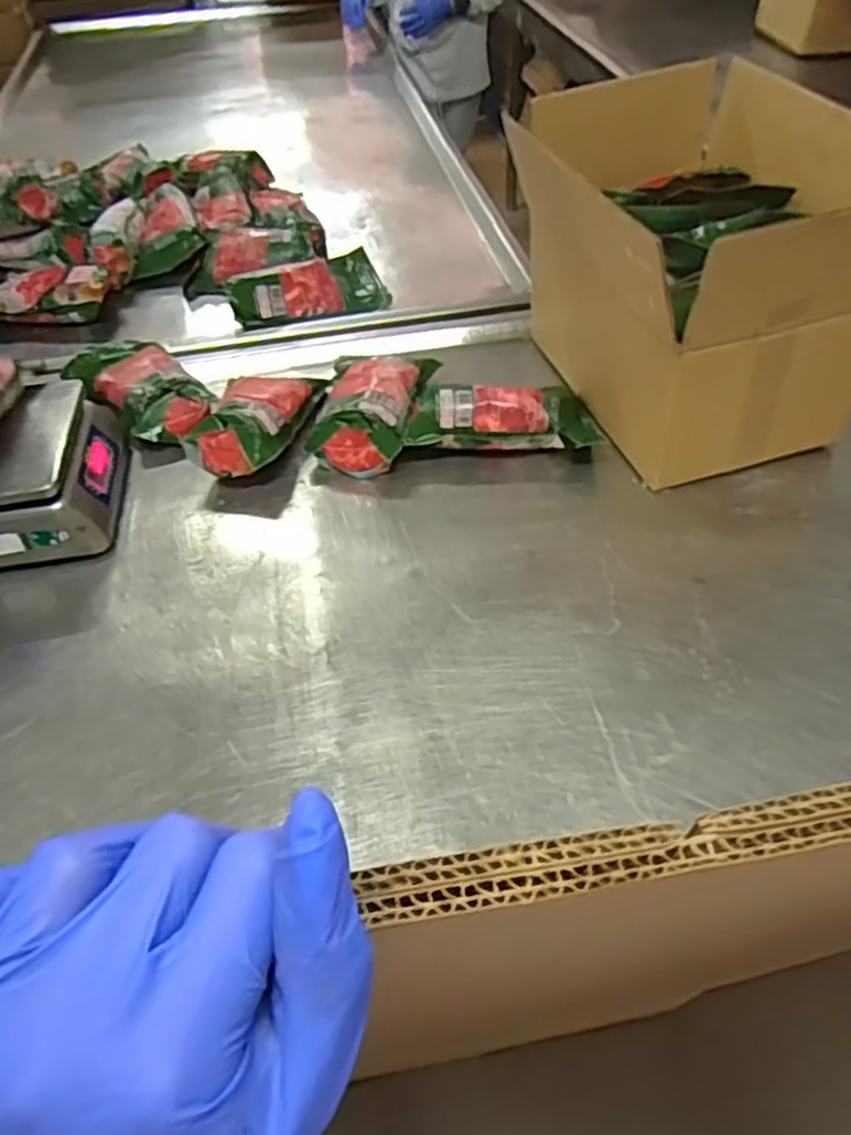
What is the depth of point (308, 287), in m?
1.309
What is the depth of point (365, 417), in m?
1.018
